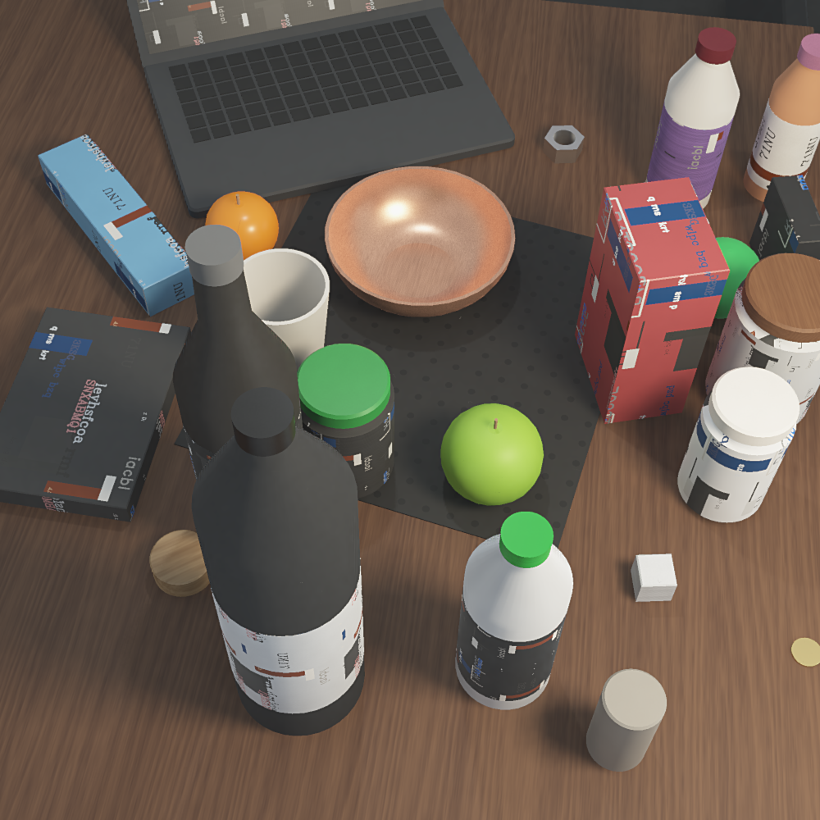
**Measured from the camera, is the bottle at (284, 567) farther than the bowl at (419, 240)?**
No.

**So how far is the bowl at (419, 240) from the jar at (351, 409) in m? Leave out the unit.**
0.279

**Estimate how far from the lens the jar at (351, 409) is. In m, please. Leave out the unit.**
0.835

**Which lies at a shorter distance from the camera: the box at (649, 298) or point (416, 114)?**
box at (649, 298)

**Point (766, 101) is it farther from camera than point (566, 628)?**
Yes.

